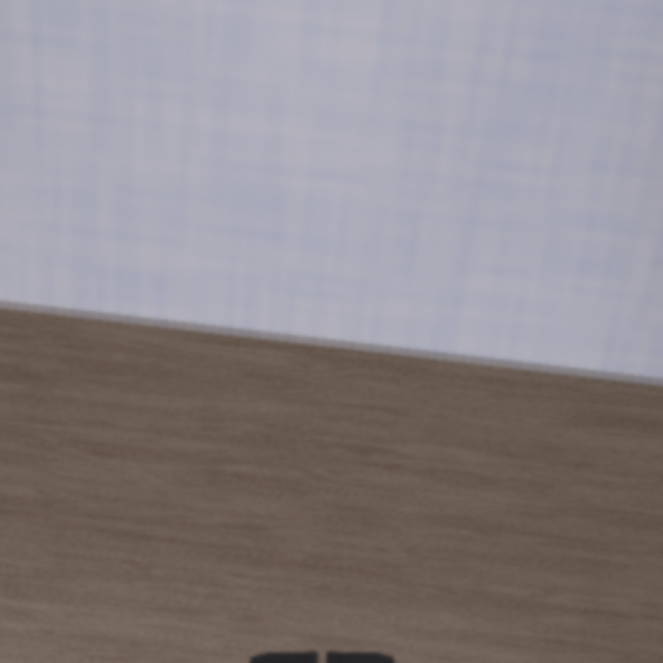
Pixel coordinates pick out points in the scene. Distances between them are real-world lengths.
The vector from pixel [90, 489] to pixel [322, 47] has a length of 94 cm.
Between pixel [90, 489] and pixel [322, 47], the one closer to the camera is pixel [322, 47].
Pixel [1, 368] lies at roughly 95 cm from the camera.
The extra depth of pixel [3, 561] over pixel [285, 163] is 86 cm.
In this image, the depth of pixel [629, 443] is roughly 93 cm.
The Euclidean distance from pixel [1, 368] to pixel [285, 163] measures 91 cm.
